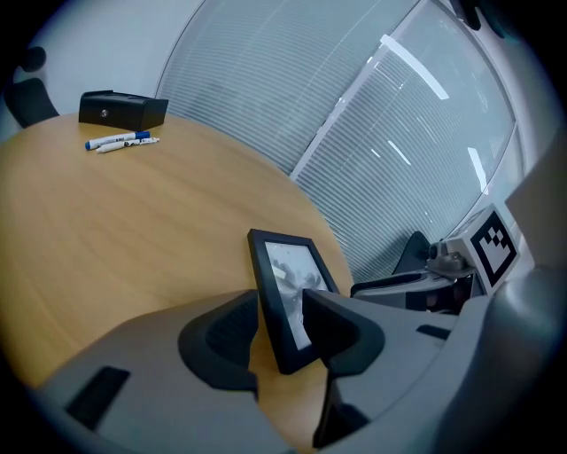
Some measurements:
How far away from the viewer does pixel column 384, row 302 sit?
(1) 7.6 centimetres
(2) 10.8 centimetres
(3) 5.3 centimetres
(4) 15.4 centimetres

(2)

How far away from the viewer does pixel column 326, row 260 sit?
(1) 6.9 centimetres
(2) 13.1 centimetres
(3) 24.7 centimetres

(3)

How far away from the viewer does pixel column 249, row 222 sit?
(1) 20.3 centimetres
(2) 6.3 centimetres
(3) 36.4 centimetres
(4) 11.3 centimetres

(1)

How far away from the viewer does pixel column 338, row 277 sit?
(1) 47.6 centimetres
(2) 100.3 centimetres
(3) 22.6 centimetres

(3)

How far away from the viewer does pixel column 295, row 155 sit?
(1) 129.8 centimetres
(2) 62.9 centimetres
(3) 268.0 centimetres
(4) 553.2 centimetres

(2)

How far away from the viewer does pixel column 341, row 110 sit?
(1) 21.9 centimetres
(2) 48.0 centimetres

(2)

